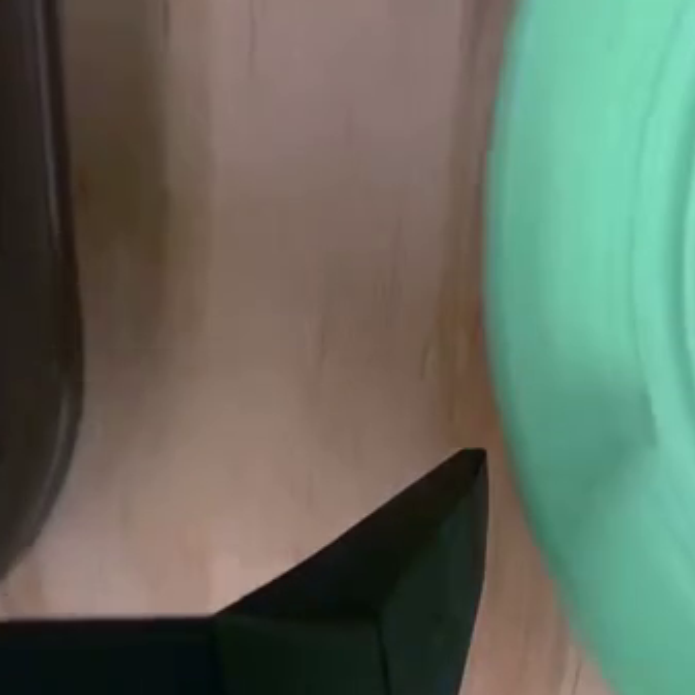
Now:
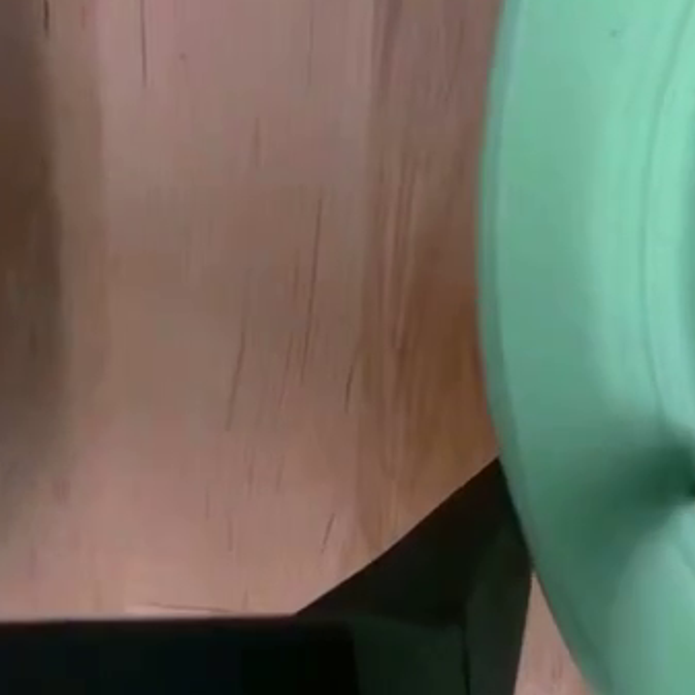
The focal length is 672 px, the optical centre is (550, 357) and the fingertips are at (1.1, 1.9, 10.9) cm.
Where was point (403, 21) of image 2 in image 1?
[488, 26]
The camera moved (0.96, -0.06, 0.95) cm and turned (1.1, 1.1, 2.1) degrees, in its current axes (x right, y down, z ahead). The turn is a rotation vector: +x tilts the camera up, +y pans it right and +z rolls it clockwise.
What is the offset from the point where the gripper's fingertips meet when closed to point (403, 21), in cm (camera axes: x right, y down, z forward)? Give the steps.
In image 1: (488, 26)
Lens distortion: small
With the camera's turn undone = (488, 26) rotated by (-1.1, -1.1, -2.1) degrees = (464, 44)
Shift in x = 464 − 403 = 61 px
Pixels from centre = 464 − 550 = -86 px
Depth = (focal length × move right − pixels from centre × move ahead) / shift = (672 × 0.96 − (-86) × 0.95) / 61 = (645.12 − (-81.7)) / 61 = 726.82 / 61 = 11.9 cm
Right of the camera = (x − centre x) × depth / focal length = (403 − 550) × 11.9 / 672 = -2.6 cm
Down from the camera = (y − centre y) × depth / focal length = (21 − 357) × 11.9 / 672 = -6.0 cm
From the fingertips = (right, down, depth) − fingertips = (-2.6, -6.0, 11.9) − (1.1, 1.9, 10.9) = (-3.7, -7.9, 1.0) cm
Between the fingers? no
